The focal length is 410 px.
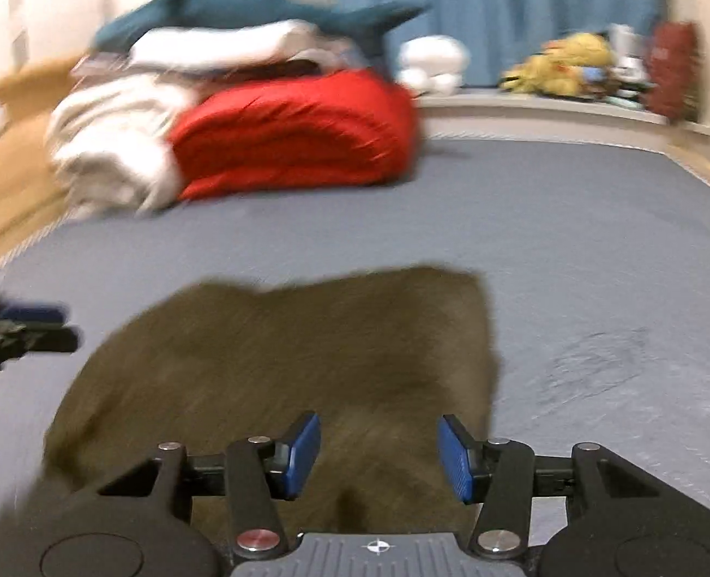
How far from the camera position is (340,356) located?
292 mm

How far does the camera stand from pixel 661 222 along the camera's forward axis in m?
0.60

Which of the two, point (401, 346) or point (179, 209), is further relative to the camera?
point (179, 209)

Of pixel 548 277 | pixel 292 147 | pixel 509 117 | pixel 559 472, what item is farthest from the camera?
pixel 509 117

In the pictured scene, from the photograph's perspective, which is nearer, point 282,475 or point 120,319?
point 282,475

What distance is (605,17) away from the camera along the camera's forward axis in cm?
137.6

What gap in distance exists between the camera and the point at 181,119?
0.98m

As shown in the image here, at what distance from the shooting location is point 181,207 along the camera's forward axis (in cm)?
102.0

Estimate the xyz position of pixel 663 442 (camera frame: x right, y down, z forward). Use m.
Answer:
(0.248, 0.118, 0.243)

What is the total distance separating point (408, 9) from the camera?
0.80 metres

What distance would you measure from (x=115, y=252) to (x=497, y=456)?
3.107 ft

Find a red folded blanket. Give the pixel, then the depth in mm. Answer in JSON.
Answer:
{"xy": [296, 129], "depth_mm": 845}

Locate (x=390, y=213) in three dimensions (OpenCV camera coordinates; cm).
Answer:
(6.3, -13.7, 73.8)

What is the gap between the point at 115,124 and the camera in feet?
3.29

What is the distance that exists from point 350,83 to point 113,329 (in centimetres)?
73.9

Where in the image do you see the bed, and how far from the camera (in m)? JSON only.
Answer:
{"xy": [601, 233], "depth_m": 0.581}

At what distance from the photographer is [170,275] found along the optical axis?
0.65 m

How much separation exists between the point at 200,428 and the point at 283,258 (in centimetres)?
41.9

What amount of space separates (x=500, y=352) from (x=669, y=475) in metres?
0.20
